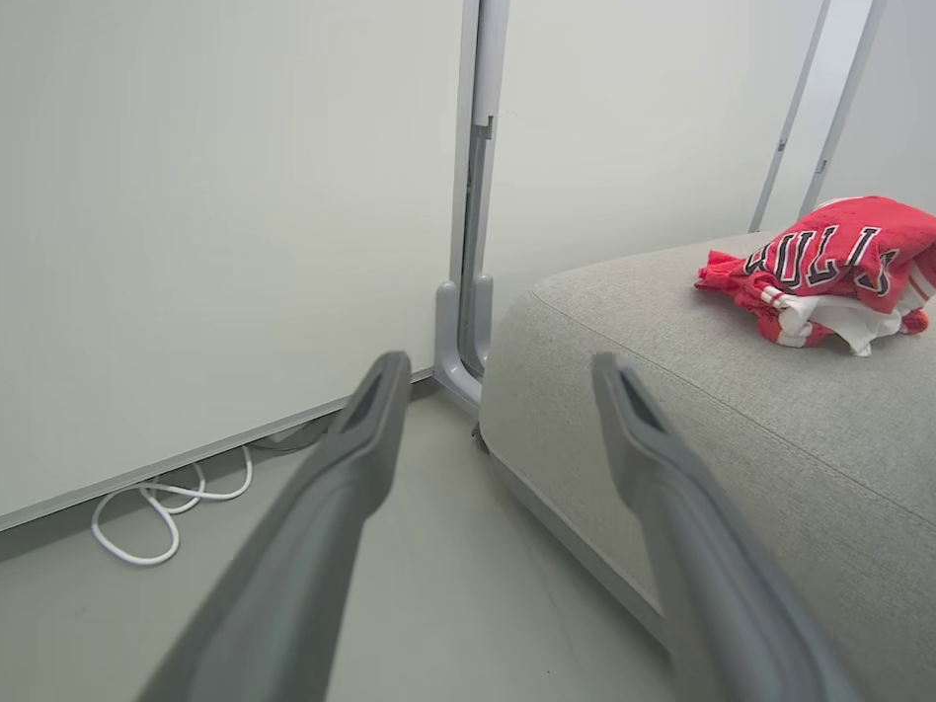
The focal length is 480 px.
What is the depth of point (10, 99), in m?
0.396
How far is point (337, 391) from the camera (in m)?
0.766
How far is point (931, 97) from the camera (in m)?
1.135
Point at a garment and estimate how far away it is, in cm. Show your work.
Position in the image: (844, 275)
Edge pixels: (805, 216), (863, 355)
Apparent size = sqrt((863 - 805)^2 + (355 - 216)^2) = 151 px
Actual size: about 13.5 cm
Distance = focal length * actual size / apparent size = 480 * 13.5 / 151 = 42.9 cm
